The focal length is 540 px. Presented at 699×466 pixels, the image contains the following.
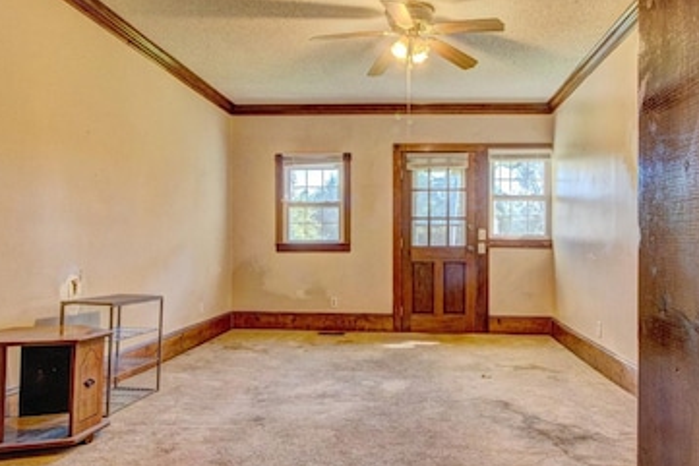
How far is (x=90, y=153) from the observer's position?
379cm

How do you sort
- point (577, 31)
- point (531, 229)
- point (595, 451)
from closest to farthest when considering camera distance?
1. point (595, 451)
2. point (577, 31)
3. point (531, 229)

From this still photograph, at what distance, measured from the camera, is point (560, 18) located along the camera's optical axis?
144 inches

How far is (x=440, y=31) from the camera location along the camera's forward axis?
350cm

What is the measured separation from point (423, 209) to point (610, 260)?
8.33 ft

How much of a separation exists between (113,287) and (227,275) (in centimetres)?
232

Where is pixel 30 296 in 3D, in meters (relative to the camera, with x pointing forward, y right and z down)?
(3.22, -1.81, 0.37)

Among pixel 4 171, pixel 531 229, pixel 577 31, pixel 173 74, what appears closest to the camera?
pixel 4 171

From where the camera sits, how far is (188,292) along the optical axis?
5.30 metres

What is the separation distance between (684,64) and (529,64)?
455cm

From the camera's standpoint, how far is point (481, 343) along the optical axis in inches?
217

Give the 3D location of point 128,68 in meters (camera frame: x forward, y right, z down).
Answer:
(4.26, -1.67, -1.26)

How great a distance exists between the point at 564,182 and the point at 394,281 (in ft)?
7.17

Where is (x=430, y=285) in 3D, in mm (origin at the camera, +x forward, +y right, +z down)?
(6172, 967, 606)

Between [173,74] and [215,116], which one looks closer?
[173,74]

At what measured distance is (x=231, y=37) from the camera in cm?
426

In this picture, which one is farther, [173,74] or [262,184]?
[262,184]

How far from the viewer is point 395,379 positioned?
4.05 metres

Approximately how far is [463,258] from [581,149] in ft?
6.05

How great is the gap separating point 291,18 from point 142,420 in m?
2.78

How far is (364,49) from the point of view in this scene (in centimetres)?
440

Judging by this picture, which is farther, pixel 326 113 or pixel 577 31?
pixel 326 113

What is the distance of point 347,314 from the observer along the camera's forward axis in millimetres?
6306
